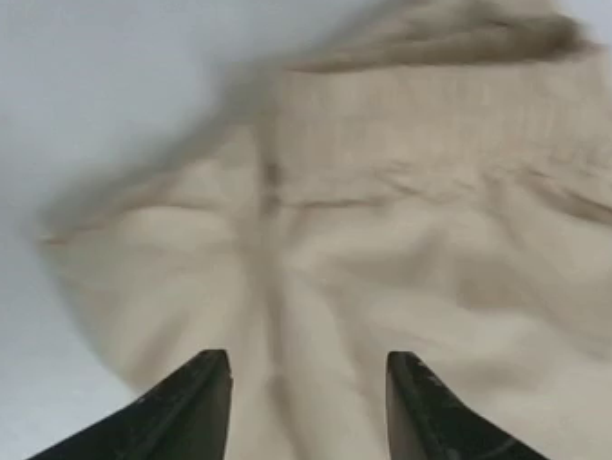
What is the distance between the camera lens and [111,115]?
0.842 ft

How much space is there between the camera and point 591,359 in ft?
1.085

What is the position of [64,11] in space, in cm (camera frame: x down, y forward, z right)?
(-7.3, 24.9, -8.1)

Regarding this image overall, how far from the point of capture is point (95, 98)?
0.254 meters

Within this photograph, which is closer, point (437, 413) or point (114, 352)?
point (437, 413)

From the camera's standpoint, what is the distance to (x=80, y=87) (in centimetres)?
25.3

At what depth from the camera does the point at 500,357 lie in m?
0.315

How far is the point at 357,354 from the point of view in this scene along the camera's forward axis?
0.293 meters

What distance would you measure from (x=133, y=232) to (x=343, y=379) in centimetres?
10.4

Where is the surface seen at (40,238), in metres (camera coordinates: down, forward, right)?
(0.003, 0.254, -0.093)

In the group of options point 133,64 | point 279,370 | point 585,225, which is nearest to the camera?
point 133,64

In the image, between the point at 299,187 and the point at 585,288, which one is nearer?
the point at 299,187

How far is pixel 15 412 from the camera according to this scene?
257 mm

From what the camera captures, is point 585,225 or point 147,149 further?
point 585,225

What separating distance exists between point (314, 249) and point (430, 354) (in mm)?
72

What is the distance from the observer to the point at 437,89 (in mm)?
283

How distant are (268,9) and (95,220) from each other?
0.100m

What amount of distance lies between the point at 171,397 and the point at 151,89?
17.0 cm

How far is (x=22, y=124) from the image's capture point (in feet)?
0.815

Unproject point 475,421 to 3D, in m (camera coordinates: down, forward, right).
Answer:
(0.027, 0.099, 0.024)

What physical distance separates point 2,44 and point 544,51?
0.204 m

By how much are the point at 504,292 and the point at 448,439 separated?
23.2cm

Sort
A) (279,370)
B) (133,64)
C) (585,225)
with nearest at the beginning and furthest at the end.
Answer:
(133,64) → (279,370) → (585,225)
